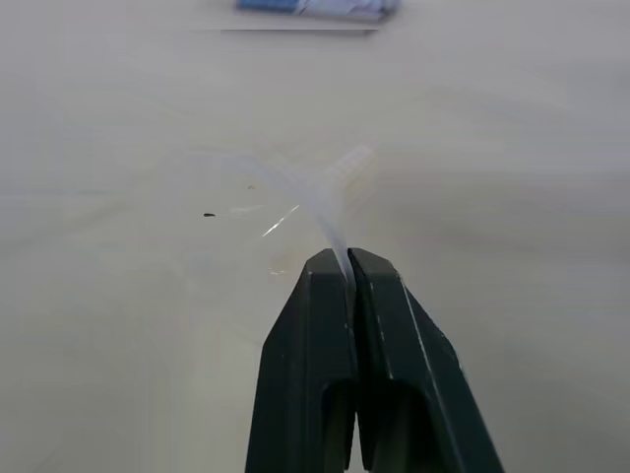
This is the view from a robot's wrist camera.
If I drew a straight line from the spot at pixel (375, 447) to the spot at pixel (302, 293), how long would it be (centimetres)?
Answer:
2.9 centimetres.
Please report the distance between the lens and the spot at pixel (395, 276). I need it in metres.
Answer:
0.076 metres.
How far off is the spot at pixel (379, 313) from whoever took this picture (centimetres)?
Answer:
6.7 centimetres.
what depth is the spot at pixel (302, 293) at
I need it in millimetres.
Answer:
70 millimetres.
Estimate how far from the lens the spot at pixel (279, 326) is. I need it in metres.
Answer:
0.067 metres.
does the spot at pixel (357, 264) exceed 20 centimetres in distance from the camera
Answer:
Nope.
